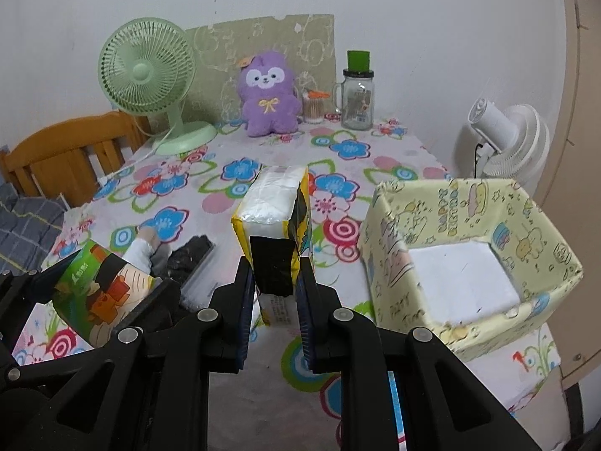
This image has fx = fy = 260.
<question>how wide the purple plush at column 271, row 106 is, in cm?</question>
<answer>12.5cm</answer>
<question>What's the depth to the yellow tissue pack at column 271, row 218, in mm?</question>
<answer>93mm</answer>
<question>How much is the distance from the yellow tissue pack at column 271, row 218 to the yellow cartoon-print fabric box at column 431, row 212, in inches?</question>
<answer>8.3in</answer>
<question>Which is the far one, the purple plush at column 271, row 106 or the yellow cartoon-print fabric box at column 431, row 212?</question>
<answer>the purple plush</answer>
